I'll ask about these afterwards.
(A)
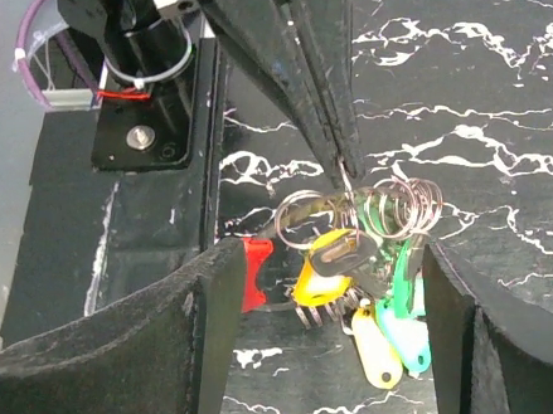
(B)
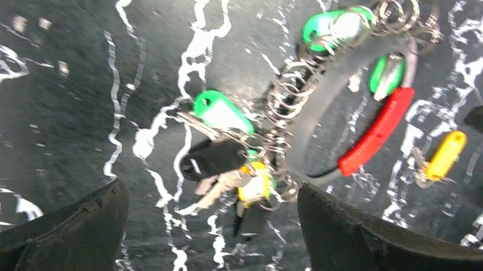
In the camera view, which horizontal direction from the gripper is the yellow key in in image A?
right
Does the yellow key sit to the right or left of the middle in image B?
right
